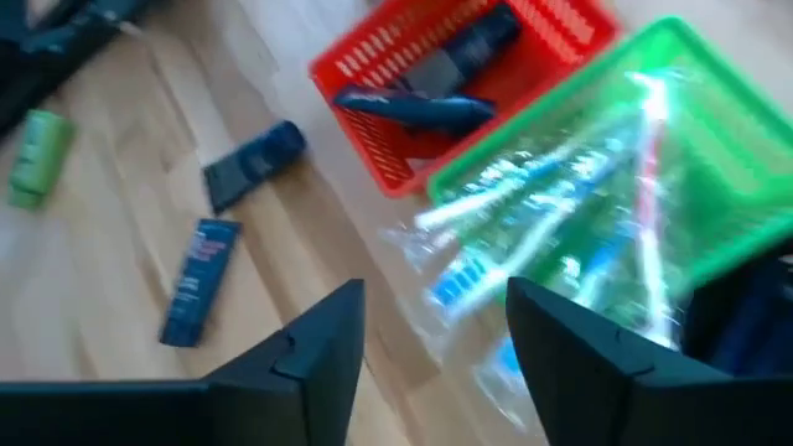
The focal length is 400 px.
> Estimate the straight-line distance from the gripper tips to the green basket at (731, 134). In cm, please. Leave out the unit.
18.8
> How far across, left or right, is the red basket at (409, 26) from the jaws? In cm, please.
left: 0.8
> Teleop check — nudging the hand 10 centimetres forward, would it still be short of the red basket at (409, 26)? (yes/no)
yes
> How should the TCP move vertically in its camera image, up or down, to point straight at the red basket at (409, 26)?
up
